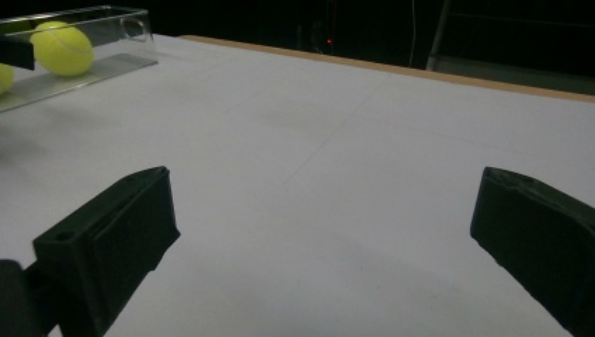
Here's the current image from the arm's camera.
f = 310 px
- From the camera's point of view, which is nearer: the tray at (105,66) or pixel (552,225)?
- pixel (552,225)
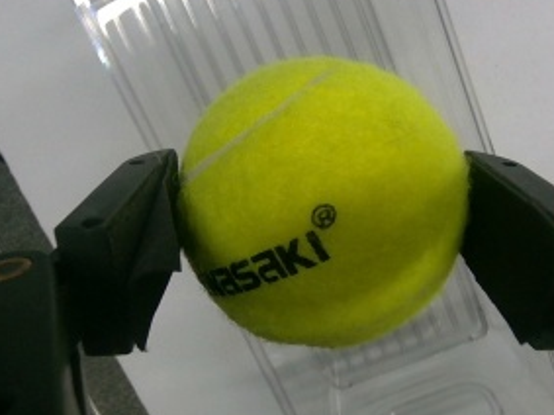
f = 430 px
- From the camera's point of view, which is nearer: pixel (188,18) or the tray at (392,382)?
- pixel (188,18)
